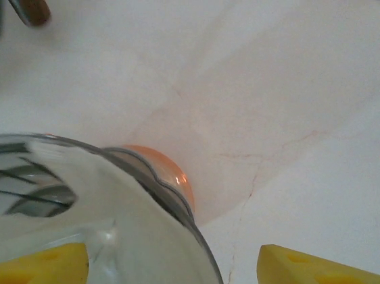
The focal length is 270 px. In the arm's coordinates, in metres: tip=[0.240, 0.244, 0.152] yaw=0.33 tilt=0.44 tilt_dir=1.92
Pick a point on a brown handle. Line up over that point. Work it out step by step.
Brown handle: at (30, 11)
Spot straight below the gripper: (174, 196)
Offset right in the picture ≈ -0.099 m
Offset up in the picture ≈ 0.136 m
Picture right, in the arm's axes = (cos(yaw), sin(yaw)) = (cos(0.33), sin(0.33)) = (0.946, 0.324)
Picture up, in the arm's axes = (-sin(yaw), cos(yaw)) = (-0.324, 0.946)
Move = offset right · picture right + offset up · picture up = -0.099 · (0.946, 0.324) + 0.136 · (-0.324, 0.946) = (-0.138, 0.097) m
New position = tip + move = (0.240, 0.244) + (-0.138, 0.097) = (0.102, 0.341) m
Distance to move = √((-0.138)² + 0.097²) = 0.169 m
Lined up already (within 0.02 m)? 0.169 ≥ 0.02, so no
